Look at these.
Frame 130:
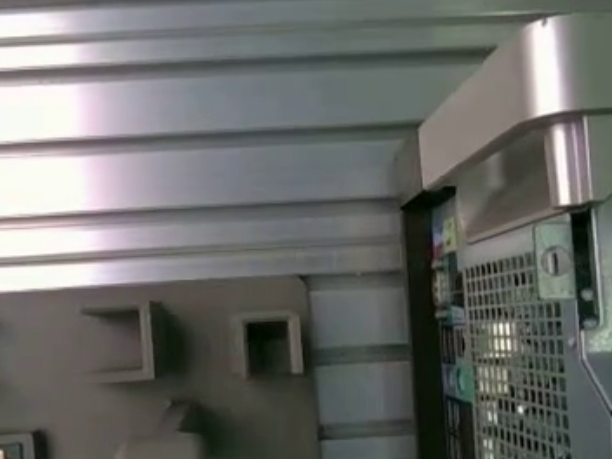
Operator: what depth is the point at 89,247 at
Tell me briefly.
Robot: 14.1 in or so.
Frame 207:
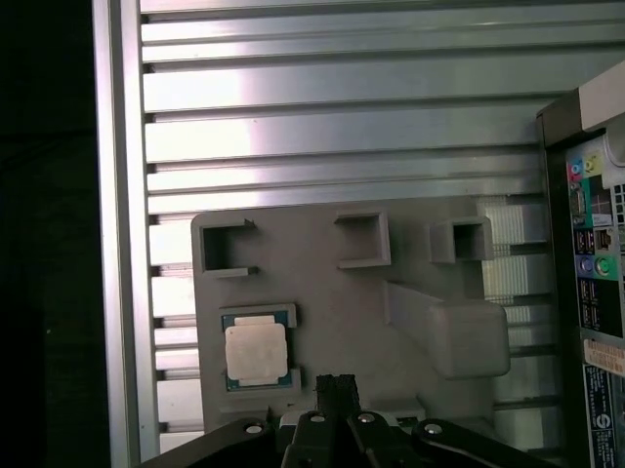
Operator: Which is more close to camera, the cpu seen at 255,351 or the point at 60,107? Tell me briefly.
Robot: The cpu seen at 255,351.
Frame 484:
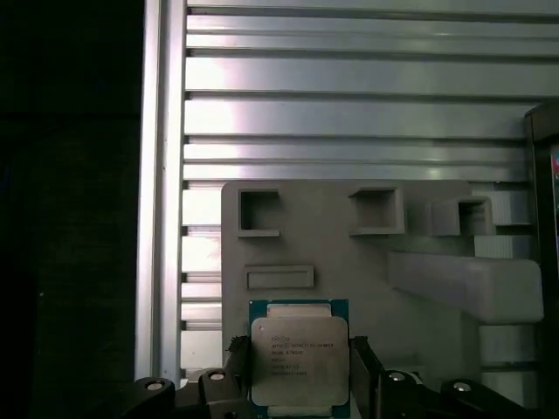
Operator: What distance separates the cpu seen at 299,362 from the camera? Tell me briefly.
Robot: About 5.9 in.
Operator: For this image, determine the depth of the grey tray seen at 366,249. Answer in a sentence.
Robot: That's 11.6 in.
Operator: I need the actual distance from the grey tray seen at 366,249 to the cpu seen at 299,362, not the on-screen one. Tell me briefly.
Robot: approx 6.4 in
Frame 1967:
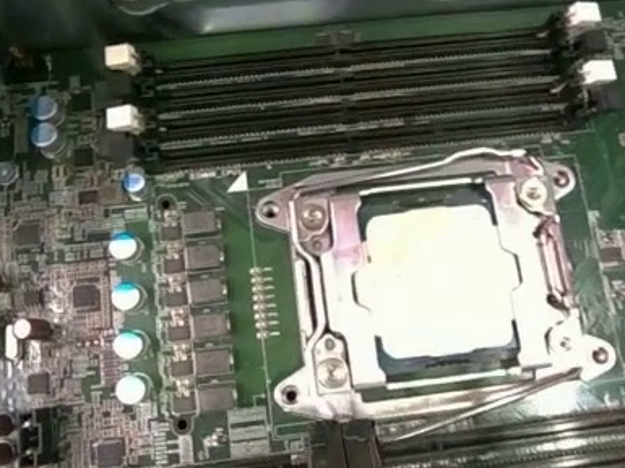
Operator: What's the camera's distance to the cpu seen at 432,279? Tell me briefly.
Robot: 7.7 in.
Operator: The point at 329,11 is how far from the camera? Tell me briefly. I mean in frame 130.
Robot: Around 15.4 in.
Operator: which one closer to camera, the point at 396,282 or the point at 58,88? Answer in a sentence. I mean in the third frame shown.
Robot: It's the point at 396,282.
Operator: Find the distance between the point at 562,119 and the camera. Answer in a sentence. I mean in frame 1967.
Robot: Its depth is about 8.3 in.
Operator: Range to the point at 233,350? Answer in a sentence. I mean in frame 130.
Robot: It's about 13.9 in away.
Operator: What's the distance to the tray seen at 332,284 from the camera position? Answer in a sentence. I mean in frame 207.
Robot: The camera is 11.5 in from the tray seen at 332,284.
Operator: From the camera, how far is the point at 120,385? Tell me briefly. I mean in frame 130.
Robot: 13.5 in, roughly.
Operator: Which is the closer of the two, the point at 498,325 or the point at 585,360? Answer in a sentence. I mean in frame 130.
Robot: The point at 585,360 is closer.
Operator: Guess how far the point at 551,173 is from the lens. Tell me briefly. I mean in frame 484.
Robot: 11.5 in or so.
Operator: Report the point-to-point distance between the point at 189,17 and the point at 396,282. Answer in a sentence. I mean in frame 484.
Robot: It's about 11.6 in.
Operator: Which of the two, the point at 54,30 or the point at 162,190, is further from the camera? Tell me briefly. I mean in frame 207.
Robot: Probably the point at 54,30.
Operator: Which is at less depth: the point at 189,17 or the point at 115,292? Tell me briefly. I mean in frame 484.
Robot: Looks like the point at 189,17.
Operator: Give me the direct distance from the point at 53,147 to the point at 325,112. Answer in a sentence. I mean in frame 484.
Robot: The distance is about 44.7 in.
